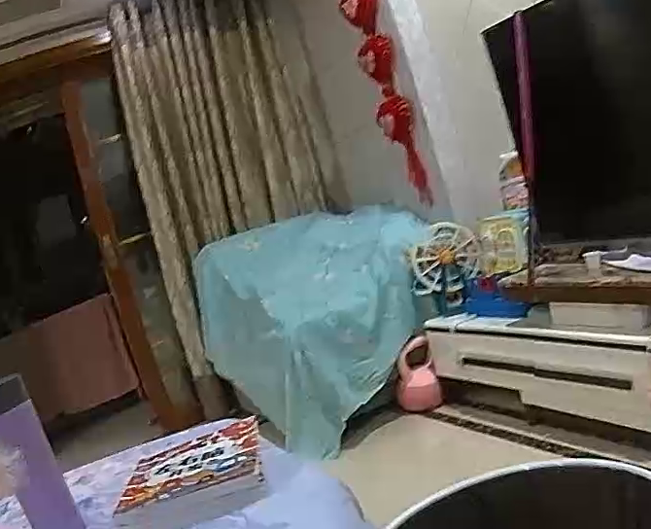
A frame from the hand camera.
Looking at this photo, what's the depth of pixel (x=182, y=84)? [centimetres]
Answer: It's 285.7 cm away.
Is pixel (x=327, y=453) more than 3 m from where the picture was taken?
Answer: no
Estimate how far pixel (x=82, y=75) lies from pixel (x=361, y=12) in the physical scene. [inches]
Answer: Roughly 59.5 in.
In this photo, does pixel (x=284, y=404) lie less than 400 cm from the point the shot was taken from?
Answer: yes
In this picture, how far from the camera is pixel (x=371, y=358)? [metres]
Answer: The depth is 2.059 m.
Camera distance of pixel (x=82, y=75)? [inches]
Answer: The depth is 113.7 in.
